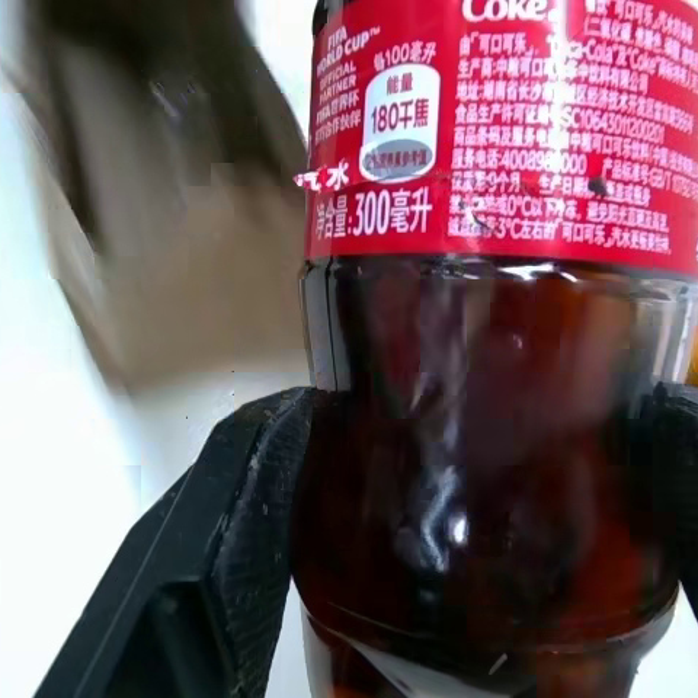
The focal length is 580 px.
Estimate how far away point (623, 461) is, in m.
0.081
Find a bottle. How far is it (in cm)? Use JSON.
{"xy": [505, 214], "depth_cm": 7.3}
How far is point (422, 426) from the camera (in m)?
0.080
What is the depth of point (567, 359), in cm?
7.6
